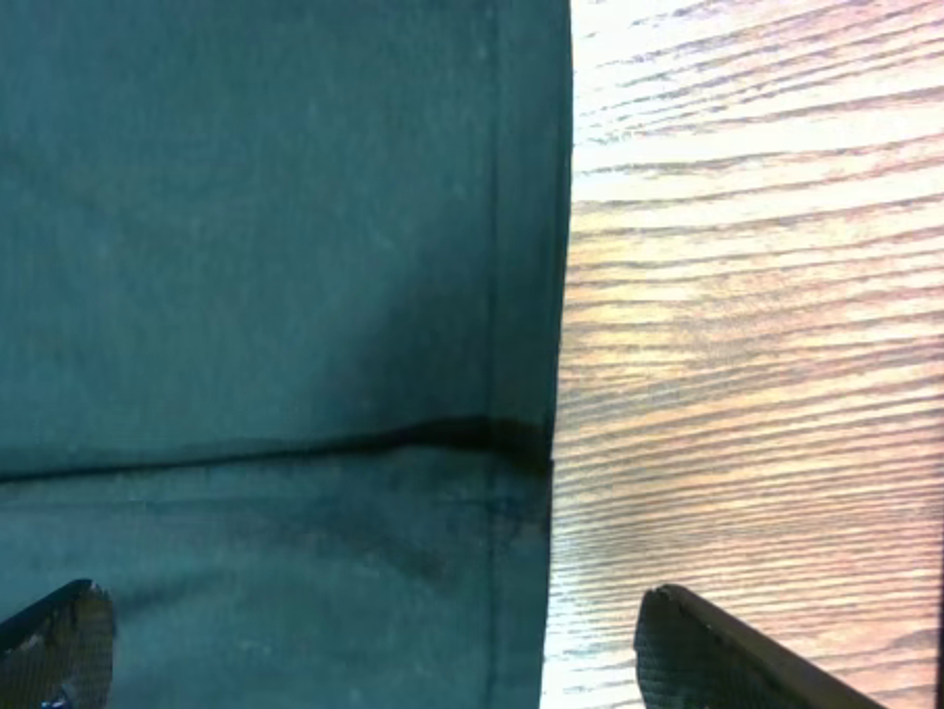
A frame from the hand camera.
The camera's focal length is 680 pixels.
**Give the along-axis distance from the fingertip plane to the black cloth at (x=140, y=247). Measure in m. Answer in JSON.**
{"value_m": 0.126}

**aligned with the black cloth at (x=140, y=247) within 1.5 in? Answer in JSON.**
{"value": false}

